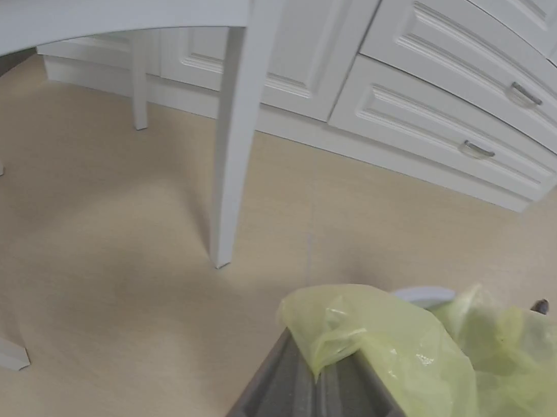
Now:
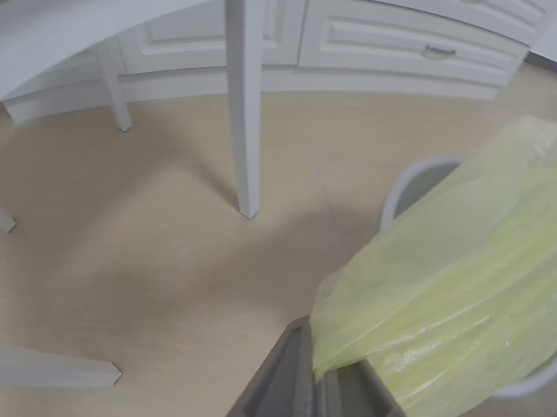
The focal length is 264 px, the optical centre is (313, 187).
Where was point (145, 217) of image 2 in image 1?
[115, 223]
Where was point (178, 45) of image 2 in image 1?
[215, 65]
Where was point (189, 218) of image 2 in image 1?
[156, 242]
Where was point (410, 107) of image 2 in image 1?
[431, 198]
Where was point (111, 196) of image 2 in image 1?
[94, 188]
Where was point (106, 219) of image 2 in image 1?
[79, 209]
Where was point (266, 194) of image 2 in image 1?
[243, 246]
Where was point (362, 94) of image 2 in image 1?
[385, 171]
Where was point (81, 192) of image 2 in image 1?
[70, 172]
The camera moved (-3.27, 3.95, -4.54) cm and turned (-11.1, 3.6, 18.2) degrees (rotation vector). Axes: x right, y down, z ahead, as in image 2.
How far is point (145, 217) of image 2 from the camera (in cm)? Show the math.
In image 1: (115, 223)
Lens distortion: too large to triangulate
Depth by eye: about 40.9 cm
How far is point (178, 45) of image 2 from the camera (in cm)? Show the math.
In image 1: (215, 65)
Lens distortion: too large to triangulate
Depth by eye: about 48.9 cm
